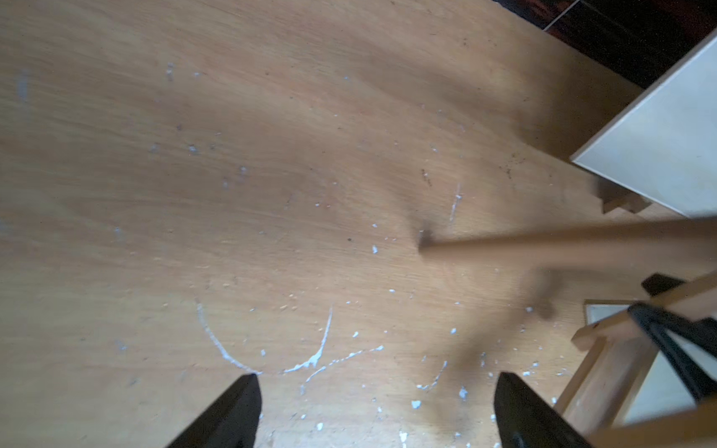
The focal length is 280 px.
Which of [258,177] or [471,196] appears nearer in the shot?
[258,177]

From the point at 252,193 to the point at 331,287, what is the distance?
0.10 meters

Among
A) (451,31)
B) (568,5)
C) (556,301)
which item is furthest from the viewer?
(568,5)

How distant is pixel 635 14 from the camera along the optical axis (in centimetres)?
38.6

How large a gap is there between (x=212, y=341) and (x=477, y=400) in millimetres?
239

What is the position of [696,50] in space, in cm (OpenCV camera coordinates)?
(26.2, -12.7, 20.8)

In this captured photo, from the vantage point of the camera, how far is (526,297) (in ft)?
1.01

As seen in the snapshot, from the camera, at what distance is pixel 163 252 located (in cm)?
20.7

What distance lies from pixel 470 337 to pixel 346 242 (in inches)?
6.01

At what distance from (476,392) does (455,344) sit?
47mm

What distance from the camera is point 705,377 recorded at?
147 millimetres

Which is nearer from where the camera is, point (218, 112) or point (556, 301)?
point (218, 112)

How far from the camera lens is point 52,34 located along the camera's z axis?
0.705 feet

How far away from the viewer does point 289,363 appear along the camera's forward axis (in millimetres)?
217

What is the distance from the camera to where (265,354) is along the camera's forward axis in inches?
8.41

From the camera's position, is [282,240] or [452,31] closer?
[282,240]

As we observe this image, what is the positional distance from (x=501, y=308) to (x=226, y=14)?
0.38m

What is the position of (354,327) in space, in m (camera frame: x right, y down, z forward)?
(-0.003, 0.083, 0.239)

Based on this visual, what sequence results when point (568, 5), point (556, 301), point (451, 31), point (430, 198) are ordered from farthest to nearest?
1. point (568, 5)
2. point (451, 31)
3. point (556, 301)
4. point (430, 198)

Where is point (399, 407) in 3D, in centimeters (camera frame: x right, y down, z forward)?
(3.6, 14.8, 23.7)

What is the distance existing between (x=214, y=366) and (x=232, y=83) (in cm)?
21.2

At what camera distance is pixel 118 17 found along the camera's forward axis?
9.11 inches

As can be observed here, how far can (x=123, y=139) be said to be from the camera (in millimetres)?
214
